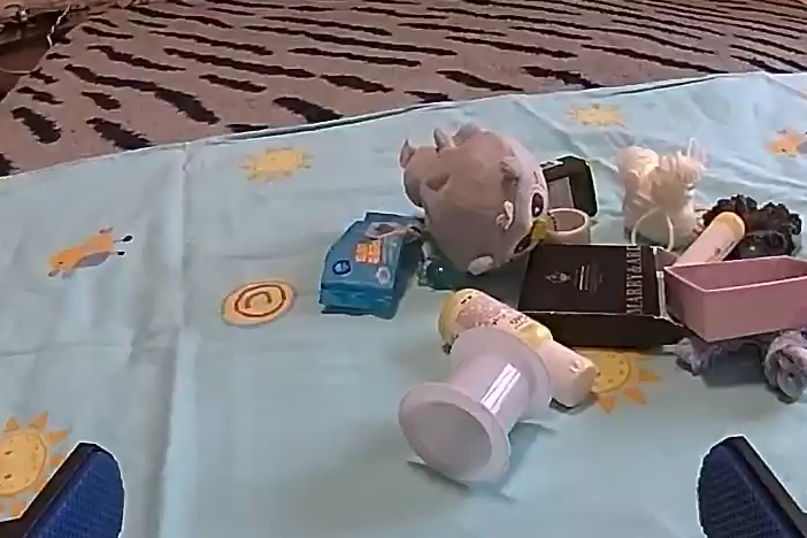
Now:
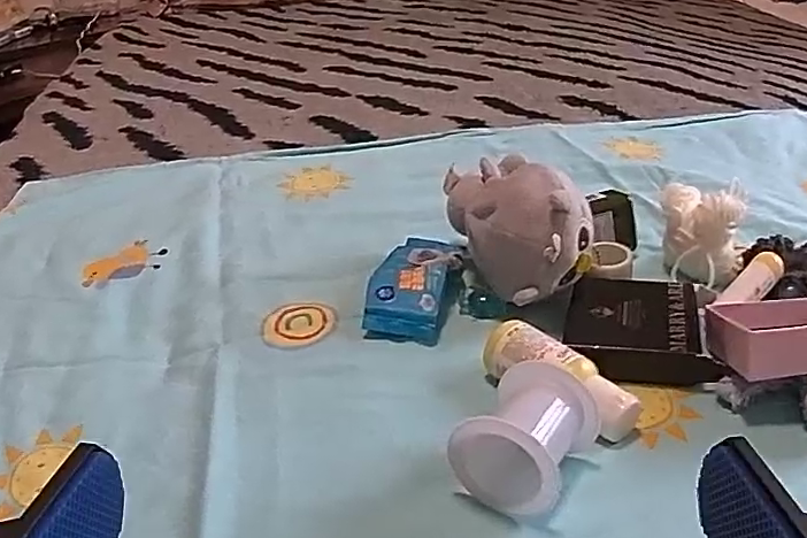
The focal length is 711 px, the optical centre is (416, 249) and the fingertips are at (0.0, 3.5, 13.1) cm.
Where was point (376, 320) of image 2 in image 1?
[333, 294]
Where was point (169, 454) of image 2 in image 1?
[130, 435]
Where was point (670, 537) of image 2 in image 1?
[629, 500]
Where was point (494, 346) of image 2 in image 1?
[449, 315]
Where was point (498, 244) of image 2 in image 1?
[452, 214]
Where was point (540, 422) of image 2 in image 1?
[490, 388]
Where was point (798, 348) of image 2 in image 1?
[756, 307]
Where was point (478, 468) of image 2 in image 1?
[431, 436]
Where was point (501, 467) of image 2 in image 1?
[453, 434]
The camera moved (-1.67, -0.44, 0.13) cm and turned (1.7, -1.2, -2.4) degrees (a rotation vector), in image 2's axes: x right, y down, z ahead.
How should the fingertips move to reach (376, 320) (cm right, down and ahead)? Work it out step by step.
In image 1: (333, 294)
Lens distortion: small
With the camera's turn undone = (333, 294) rotated by (-1.7, 1.2, 2.4) degrees = (346, 312)
Disparity in x = 346 - 376 = -30 px
Pixels from centre = 346 - 416 = -70 px
Depth = (focal length × move right - pixels from centre × move ahead) / disparity = (711 × (-1.67) - (-70) × 0.13) / (-30) = (-1187.37 - (-9.1)) / (-30) = -1178.27 / (-30) = 39.3 cm
Right of the camera = (x - centre x) × depth / focal length = (376 - 416) × 39.3 / 711 = -2.2 cm
Down from the camera = (y - centre y) × depth / focal length = (320 - 249) × 39.3 / 711 = 3.9 cm
From the fingertips = (right, down, depth) - fingertips = (-2.2, 3.9, 39.3) - (0.0, 3.5, 13.1) = (-2.2, 0.4, 26.2) cm
Would closing now pinch that exact spot? no
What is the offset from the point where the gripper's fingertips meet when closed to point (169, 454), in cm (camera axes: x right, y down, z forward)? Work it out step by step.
In image 1: (130, 435)
Lens distortion: too large to triangulate
Estimated depth ≈ 30.6 cm
Right of the camera ≈ -11.5 cm
Down from the camera ≈ 9.5 cm
From the fingertips = (right, down, depth) - fingertips = (-11.5, 9.5, 30.6) - (0.0, 3.5, 13.1) = (-11.5, 6.0, 17.5) cm
Would closing now pinch that exact spot? no
